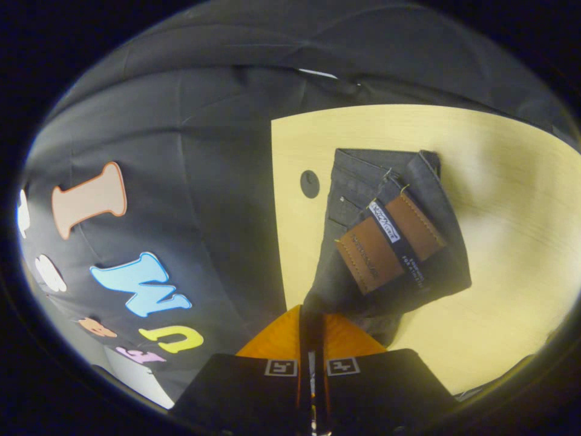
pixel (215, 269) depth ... 55.4 centimetres
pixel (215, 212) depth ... 48.5 centimetres
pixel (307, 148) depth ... 33.1 centimetres
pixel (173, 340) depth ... 61.4 centimetres
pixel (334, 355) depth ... 6.7 centimetres
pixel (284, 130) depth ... 37.4 centimetres
